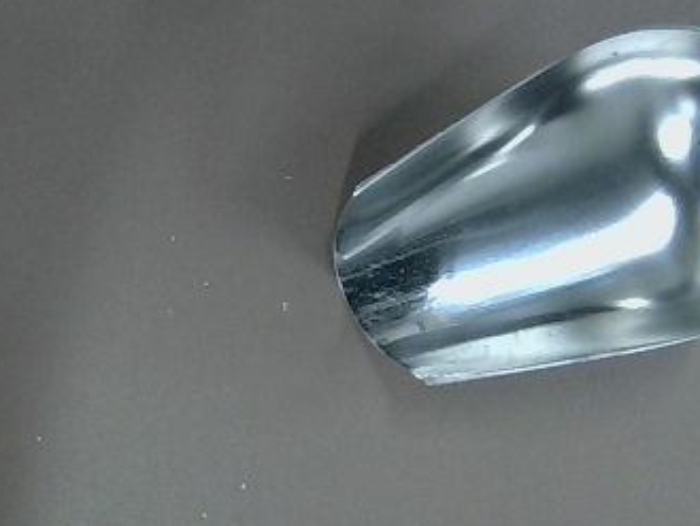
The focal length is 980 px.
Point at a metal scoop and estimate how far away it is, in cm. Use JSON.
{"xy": [626, 201], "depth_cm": 31.8}
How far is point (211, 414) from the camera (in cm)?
33.4
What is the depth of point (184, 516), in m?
0.336
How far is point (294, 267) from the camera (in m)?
0.333
